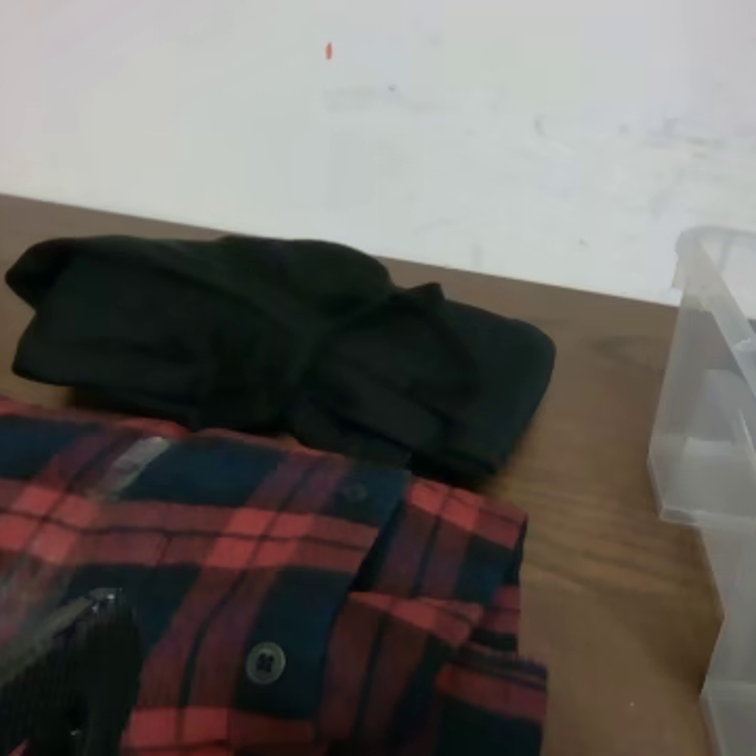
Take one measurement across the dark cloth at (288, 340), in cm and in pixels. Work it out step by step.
Physical size ≈ 31.8 cm
Opposite edges: (9, 282), (539, 394)
Size in pixels = √((539 − 9)² + (394 − 282)²) = 542 px
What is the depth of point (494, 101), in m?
0.54
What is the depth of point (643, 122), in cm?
53.2
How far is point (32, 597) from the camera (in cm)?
21.0
